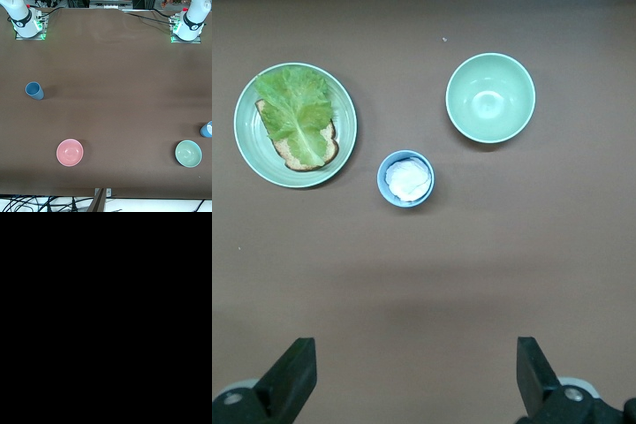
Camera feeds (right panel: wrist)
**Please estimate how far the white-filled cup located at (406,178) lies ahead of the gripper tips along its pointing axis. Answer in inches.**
14.7 in

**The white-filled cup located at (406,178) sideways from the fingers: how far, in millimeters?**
left: 42 mm

